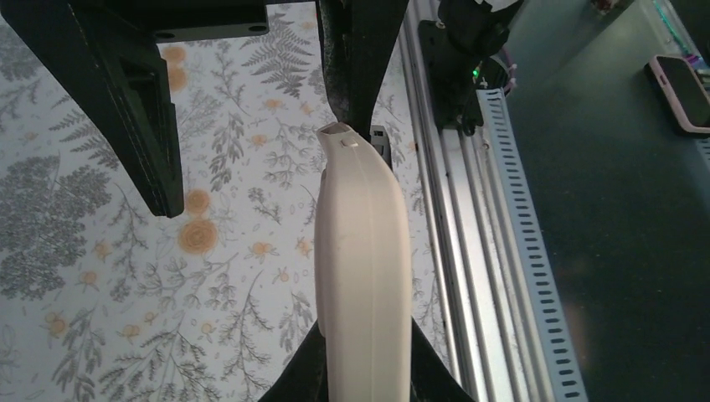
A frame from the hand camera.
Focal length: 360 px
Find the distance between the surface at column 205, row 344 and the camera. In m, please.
about 0.348 meters
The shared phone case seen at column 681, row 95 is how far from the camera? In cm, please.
about 58.9 centimeters
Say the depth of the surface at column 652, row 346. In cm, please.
about 43.3 centimeters
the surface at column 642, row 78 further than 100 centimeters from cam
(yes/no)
no
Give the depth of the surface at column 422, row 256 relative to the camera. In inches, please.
about 16.9 inches
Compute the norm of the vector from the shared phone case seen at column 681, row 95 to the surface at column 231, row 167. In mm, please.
about 713 millimeters
